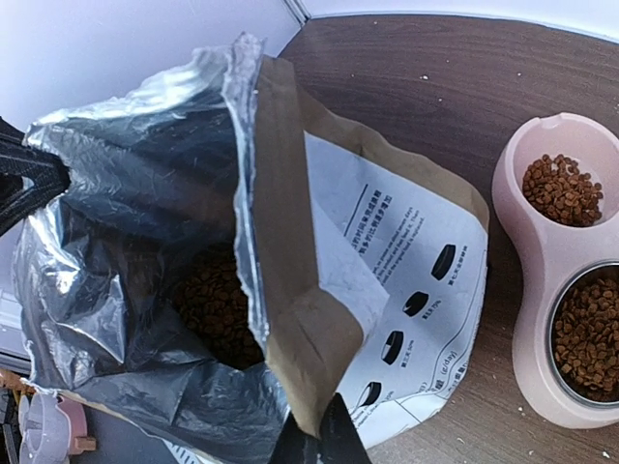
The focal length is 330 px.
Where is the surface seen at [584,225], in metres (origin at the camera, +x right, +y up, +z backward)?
(0.264, 0.004, -0.245)

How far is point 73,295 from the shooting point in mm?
138

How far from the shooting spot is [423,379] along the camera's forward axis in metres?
0.157

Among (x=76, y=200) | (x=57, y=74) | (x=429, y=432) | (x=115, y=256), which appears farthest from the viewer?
(x=57, y=74)

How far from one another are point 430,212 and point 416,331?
60mm

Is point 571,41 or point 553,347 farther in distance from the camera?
point 571,41

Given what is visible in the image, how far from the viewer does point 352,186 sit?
0.132 metres

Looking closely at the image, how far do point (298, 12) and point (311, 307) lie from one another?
0.818m

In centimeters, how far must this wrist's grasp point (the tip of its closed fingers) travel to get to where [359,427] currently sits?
9.3

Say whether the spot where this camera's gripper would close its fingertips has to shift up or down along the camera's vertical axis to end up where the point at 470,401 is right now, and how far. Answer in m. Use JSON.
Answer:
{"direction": "down", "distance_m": 0.102}

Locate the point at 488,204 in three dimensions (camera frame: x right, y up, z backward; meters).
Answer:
(0.185, 0.027, -0.314)

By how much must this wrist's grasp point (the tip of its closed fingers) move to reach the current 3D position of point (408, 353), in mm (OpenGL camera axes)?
(46, -8, -61)

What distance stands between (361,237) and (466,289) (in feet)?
0.197

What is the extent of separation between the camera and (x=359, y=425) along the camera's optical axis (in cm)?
16.1

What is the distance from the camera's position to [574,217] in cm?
25.1

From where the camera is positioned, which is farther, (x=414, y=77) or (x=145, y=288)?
(x=414, y=77)

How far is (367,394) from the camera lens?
5.90 inches

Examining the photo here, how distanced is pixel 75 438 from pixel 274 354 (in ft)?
2.201

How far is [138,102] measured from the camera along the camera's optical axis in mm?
77

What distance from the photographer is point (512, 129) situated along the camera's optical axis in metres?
0.331

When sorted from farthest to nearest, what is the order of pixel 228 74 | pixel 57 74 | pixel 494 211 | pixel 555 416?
pixel 57 74, pixel 494 211, pixel 555 416, pixel 228 74

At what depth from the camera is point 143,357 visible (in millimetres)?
169

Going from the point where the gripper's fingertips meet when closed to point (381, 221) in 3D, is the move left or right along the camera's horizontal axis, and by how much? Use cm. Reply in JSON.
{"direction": "right", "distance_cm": 2.7}

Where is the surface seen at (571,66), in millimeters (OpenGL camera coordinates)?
(353, 225, -315)

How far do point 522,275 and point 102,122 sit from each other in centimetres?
33.5

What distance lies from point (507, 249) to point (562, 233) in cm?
7.0

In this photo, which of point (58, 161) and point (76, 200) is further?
point (76, 200)
